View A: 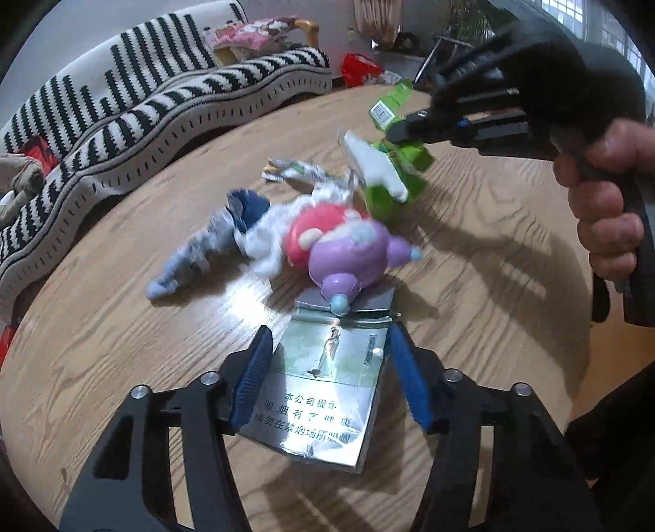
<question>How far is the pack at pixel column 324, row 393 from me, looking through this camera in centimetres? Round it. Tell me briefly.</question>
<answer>The camera is 10 cm from the pack at pixel column 324, row 393.</answer>
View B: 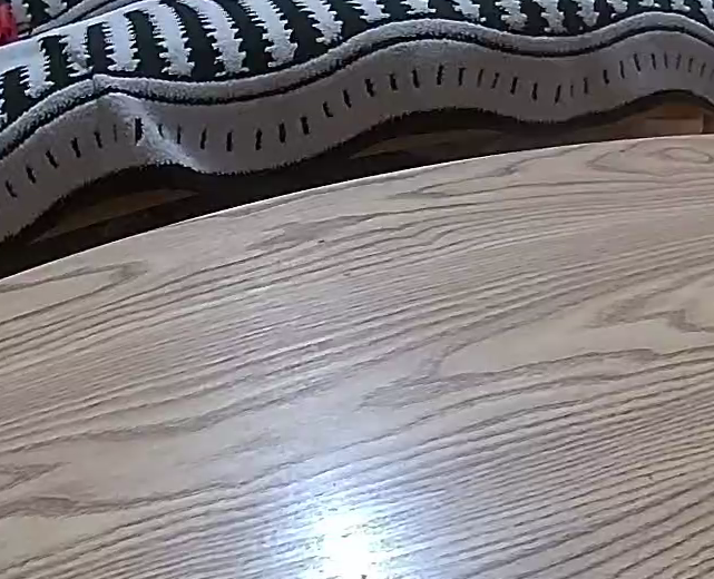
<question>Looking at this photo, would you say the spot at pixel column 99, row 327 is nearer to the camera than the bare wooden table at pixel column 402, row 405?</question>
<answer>no</answer>
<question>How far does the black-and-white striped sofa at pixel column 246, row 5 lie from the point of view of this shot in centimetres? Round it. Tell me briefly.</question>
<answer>90 cm, roughly.</answer>
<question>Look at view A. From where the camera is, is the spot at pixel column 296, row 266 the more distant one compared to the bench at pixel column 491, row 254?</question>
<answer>no</answer>
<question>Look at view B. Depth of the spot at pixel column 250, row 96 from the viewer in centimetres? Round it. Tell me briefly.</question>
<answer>82 cm.</answer>
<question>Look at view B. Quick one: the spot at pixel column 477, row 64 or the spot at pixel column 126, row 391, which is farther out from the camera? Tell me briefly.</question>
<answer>The spot at pixel column 477, row 64 is further away.</answer>
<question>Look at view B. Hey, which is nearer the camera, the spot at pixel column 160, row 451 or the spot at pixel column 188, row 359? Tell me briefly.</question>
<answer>The spot at pixel column 160, row 451, by the look of it.</answer>
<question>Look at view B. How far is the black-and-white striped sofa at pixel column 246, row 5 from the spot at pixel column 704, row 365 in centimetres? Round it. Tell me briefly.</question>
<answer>approx 81 cm</answer>
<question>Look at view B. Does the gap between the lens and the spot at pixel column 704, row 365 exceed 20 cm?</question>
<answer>yes</answer>
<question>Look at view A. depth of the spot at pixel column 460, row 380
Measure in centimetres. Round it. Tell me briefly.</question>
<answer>It's roughly 7 cm from the lens.</answer>
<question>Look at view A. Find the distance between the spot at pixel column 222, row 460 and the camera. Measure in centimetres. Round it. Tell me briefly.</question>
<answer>Looks like 4 cm.</answer>
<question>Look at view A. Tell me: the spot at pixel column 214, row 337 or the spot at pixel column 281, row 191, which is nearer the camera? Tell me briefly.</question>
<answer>Pretty sure it's the spot at pixel column 214, row 337.</answer>
